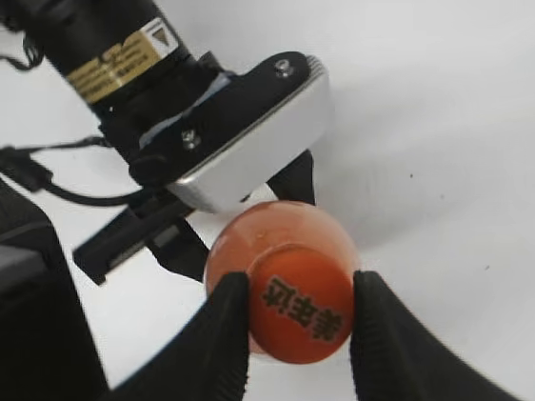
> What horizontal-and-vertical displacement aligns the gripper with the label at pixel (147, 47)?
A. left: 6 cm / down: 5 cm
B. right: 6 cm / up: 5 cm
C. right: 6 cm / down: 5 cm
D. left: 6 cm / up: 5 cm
D. left: 6 cm / up: 5 cm
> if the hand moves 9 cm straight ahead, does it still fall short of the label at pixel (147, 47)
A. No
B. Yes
B. Yes
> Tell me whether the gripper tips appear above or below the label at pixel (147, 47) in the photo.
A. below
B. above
A. below
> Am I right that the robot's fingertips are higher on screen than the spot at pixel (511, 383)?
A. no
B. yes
B. yes
